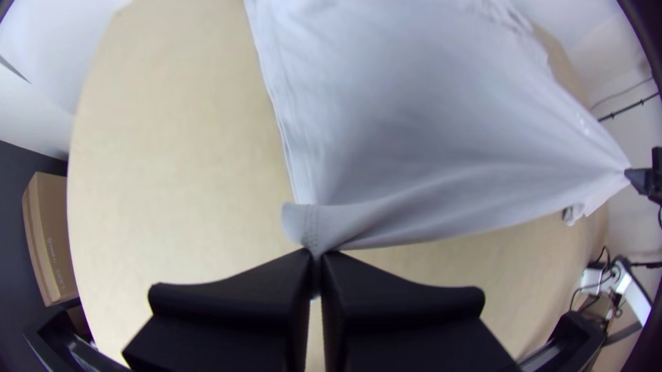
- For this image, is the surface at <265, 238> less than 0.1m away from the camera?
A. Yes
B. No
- B. No
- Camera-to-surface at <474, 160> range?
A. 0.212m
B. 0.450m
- A. 0.212m
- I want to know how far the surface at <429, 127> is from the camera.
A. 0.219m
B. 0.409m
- A. 0.219m
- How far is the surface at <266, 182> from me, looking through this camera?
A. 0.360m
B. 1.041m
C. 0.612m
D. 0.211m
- D. 0.211m
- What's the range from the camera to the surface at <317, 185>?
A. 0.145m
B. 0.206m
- B. 0.206m
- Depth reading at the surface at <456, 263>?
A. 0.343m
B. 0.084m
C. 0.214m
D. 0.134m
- C. 0.214m
